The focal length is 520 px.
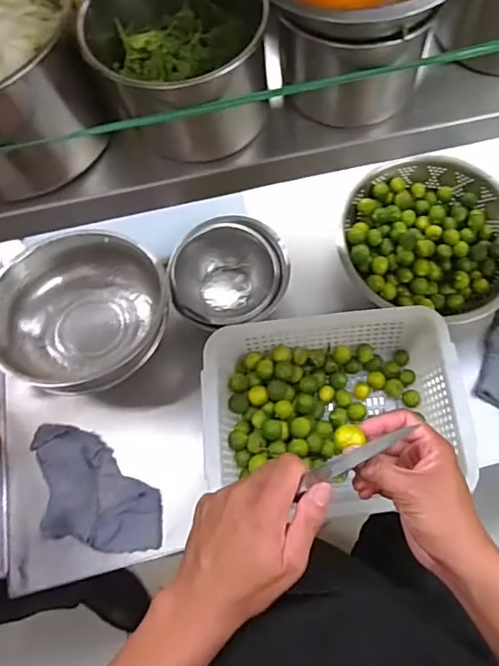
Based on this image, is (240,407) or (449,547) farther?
(240,407)

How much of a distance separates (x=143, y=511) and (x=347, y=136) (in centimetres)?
53.3

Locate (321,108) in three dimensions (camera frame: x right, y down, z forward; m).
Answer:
(0.059, -0.179, 0.390)

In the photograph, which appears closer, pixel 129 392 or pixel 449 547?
pixel 449 547

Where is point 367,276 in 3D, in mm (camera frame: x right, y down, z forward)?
(177, -86, 741)

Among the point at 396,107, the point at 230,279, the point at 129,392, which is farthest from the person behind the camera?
the point at 129,392

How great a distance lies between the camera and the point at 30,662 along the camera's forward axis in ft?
5.127

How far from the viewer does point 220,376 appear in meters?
0.686

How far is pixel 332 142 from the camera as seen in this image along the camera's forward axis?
0.417 meters

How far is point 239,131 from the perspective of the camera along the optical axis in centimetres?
38.4

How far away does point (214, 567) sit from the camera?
428mm

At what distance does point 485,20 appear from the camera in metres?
0.354

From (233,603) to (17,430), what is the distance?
497mm

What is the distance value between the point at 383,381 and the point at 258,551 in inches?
13.78

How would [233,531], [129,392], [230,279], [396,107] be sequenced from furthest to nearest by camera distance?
[129,392] > [230,279] > [233,531] > [396,107]

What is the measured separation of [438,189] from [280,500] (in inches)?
22.67

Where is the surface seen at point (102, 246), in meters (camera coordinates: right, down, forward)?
(-0.201, -0.125, 0.742)

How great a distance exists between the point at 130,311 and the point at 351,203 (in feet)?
1.178

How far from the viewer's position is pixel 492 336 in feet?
2.343

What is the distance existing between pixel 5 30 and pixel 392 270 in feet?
1.869

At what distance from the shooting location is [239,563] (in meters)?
0.418

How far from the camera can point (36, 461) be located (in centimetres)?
74.2
